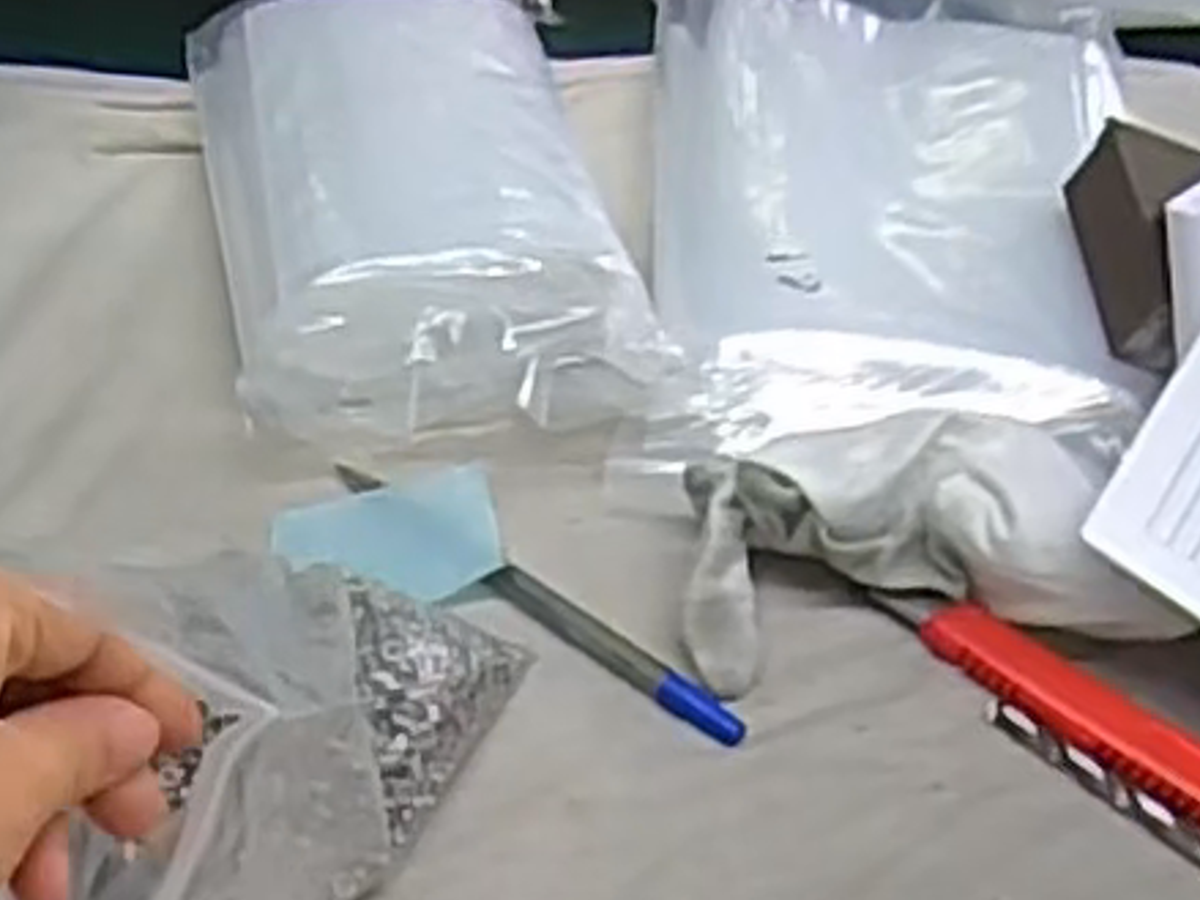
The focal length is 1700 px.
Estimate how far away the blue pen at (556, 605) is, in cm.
46.3
